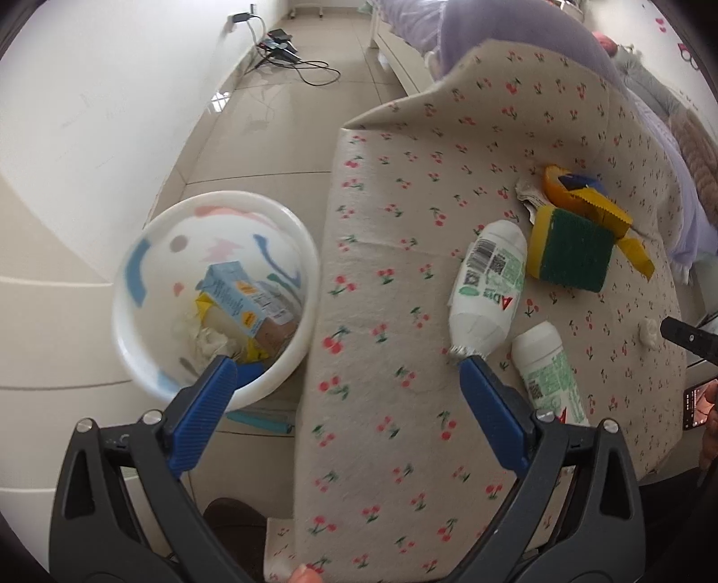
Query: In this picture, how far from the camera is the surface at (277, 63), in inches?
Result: The surface at (277, 63) sits about 38.1 inches away.
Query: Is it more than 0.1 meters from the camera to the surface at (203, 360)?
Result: yes
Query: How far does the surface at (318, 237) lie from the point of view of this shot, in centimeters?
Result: Approximately 57.9 centimeters.
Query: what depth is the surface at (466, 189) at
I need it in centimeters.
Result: I'd estimate 23.0 centimeters.
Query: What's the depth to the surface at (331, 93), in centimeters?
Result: Roughly 86.3 centimeters from the viewpoint.
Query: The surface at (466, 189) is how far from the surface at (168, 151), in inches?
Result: My estimate is 27.1 inches.
